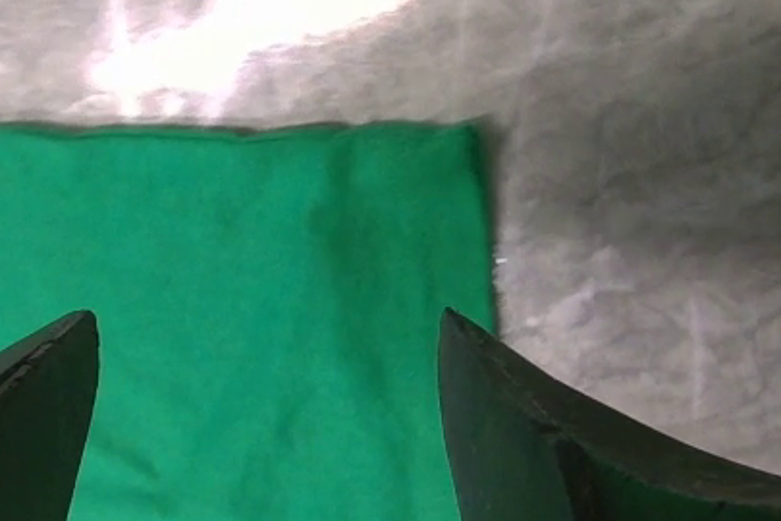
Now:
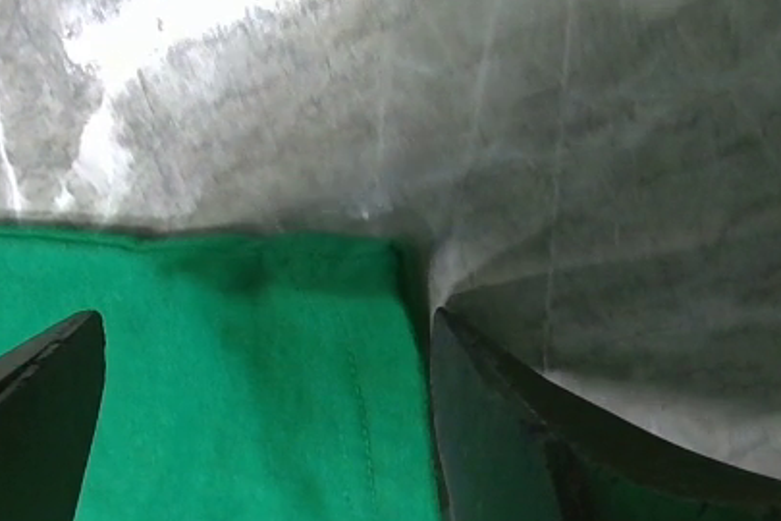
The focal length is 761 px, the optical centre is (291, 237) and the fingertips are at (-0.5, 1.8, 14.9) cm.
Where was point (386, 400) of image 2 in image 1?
[453, 280]
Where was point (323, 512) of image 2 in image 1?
[387, 393]
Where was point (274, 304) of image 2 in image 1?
[359, 188]
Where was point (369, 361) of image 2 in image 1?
[440, 242]
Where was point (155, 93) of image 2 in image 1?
[264, 4]
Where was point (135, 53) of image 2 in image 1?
out of view
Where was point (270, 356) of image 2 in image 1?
[352, 238]
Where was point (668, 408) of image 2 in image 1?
[703, 279]
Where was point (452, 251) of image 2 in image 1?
[519, 138]
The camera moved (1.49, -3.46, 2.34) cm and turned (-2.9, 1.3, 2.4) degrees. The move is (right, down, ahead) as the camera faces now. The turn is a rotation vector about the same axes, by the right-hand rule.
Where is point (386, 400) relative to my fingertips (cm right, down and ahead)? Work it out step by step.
Match in image 1: (453, 280)
Lens distortion: small
With the camera's turn undone = (453, 280) rotated by (2.9, -1.3, -2.4) degrees = (436, 235)
Disparity in y = 235 - 400 = -165 px
Pixels from centre = 235 - 237 = -2 px
Depth = (focal length × move down - pixels from centre × move ahead) / disparity = (761 × (-3.46) - (-2) × 2.34) / (-165) = (-2633.06 - (-4.68)) / (-165) = -2628.38 / (-165) = 15.9 cm
Right of the camera = (x - centre x) × depth / focal length = (386 - 291) × 15.9 / 761 = 2.0 cm
Down from the camera = (y - centre y) × depth / focal length = (400 - 237) × 15.9 / 761 = 3.4 cm
Offset = (right, down, depth) - fingertips = (2.0, 3.4, 15.9) - (-0.5, 1.8, 14.9) = (2.5, 1.6, 1.0) cm
Between the fingers? maybe
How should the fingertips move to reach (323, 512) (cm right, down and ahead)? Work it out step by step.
Match in image 1: (387, 393)
Lens distortion: small
With the camera's turn undone = (387, 393) rotated by (2.9, -1.3, -2.4) degrees = (374, 349)
Disparity in y = 349 - 512 = -163 px
Pixels from centre = 349 - 237 = 112 px
Depth = (focal length × move down - pixels from centre × move ahead) / disparity = (761 × (-3.46) - 112 × 2.34) / (-163) = (-2633.06 - 262.08) / (-163) = -2895.14 / (-163) = 17.8 cm
Right of the camera = (x - centre x) × depth / focal length = (323 - 291) × 17.8 / 761 = 0.7 cm
Down from the camera = (y - centre y) × depth / focal length = (512 - 237) × 17.8 / 761 = 6.4 cm
Offset = (right, down, depth) - fingertips = (0.7, 6.4, 17.8) - (-0.5, 1.8, 14.9) = (1.2, 4.6, 2.9) cm
Between the fingers? no
